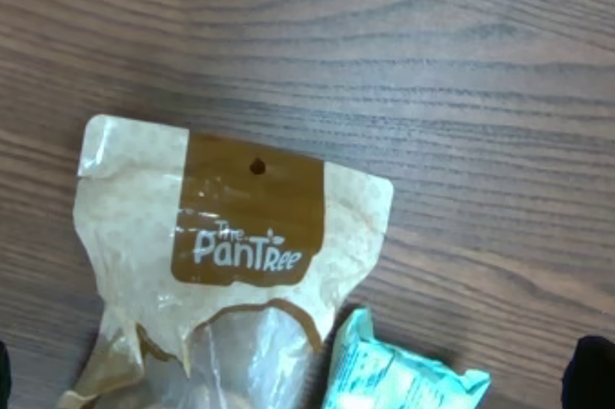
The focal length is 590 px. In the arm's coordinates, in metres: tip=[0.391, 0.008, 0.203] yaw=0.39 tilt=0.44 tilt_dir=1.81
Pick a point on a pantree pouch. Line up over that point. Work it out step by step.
Pantree pouch: pixel (231, 228)
Where the gripper would land: (250, 226)
Error right in the picture: about -0.008 m
Error up in the picture: about 0.000 m
Picture right, in the arm's axes = (cos(yaw), sin(yaw)) = (cos(0.39), sin(0.39)) = (0.925, 0.380)
Picture up, in the arm's axes = (-sin(yaw), cos(yaw)) = (-0.380, 0.925)
Move = error right * picture right + error up * picture up = -0.008 * (0.925, 0.380) + 0.000 * (-0.380, 0.925) = (-0.007, -0.003) m
Goal = tip + move = (0.391, 0.008) + (-0.007, -0.003) = (0.384, 0.005) m
Distance to move = sqrt((-0.007)^2 + (-0.003)^2) = 0.008 m
Lined up before moving (within 0.02 m)? 0.008 < 0.02, so yes
